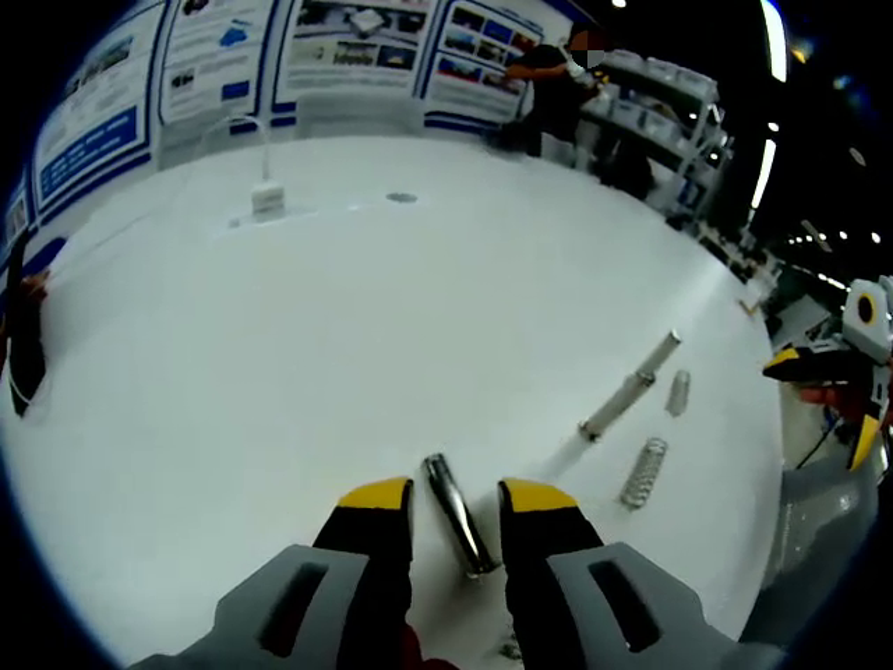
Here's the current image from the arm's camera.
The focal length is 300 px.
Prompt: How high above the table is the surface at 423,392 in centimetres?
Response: 0.0 cm

